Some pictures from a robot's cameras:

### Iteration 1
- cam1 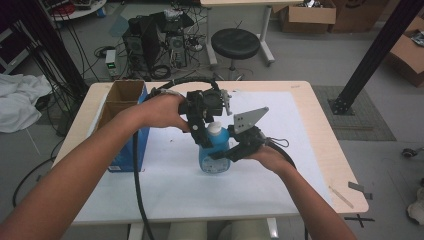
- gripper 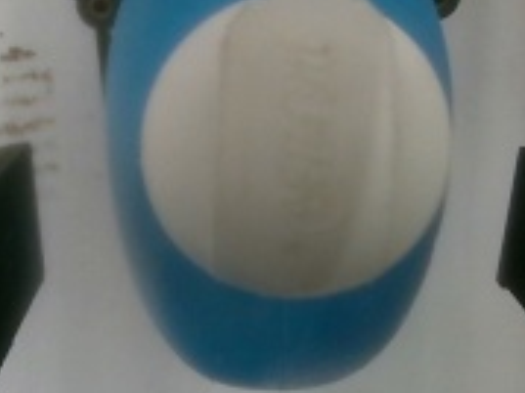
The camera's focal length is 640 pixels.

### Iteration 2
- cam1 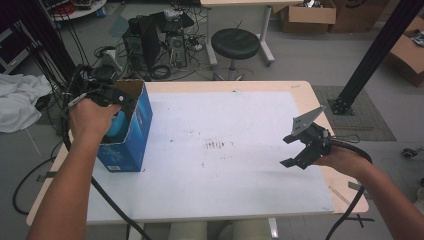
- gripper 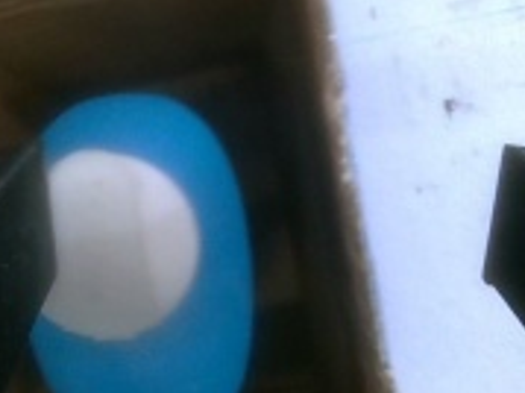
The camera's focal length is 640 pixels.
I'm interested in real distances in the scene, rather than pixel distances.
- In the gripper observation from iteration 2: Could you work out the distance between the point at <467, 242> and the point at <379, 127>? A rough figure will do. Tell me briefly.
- Roughly 0.07 m.
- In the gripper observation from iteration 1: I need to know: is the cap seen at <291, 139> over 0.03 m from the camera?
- Yes
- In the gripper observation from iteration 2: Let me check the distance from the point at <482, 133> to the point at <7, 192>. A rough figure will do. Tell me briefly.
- I'd say 0.27 m.
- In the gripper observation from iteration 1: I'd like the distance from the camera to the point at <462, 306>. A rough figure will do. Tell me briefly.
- Estimated at 0.32 m.
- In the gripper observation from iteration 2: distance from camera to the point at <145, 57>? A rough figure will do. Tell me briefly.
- The depth is 0.23 m.
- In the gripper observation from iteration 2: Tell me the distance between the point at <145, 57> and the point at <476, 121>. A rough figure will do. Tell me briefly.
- I'd say 0.17 m.
